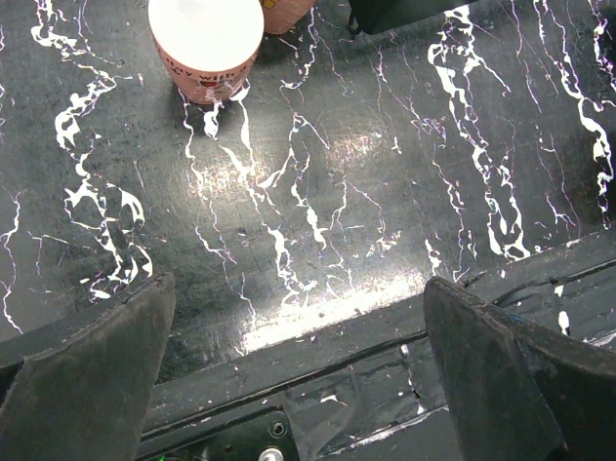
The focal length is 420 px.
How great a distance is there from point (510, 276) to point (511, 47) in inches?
8.77

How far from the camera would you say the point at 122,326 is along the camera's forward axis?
10.7cm

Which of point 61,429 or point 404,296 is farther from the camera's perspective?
point 404,296

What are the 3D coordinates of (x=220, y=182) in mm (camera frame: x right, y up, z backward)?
(-70, 38, -336)

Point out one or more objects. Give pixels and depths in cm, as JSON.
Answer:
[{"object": "desk", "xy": [337, 172], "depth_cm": 36.0}]

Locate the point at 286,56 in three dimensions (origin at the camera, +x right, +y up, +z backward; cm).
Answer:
(-1.8, 14.8, -35.7)

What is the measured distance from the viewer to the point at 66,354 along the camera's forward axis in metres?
0.082

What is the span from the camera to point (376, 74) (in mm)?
375

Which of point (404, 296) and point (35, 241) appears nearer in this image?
point (35, 241)

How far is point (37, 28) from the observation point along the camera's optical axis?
1.024 feet

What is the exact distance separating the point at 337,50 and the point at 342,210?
14.0 centimetres

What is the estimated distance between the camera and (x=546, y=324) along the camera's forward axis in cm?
40.1

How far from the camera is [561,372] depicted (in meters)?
0.071

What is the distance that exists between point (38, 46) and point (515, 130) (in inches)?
16.32

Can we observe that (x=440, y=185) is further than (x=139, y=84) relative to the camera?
Yes

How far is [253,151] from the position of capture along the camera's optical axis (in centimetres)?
34.4

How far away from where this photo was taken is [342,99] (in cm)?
36.6

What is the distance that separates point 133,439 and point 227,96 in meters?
0.261
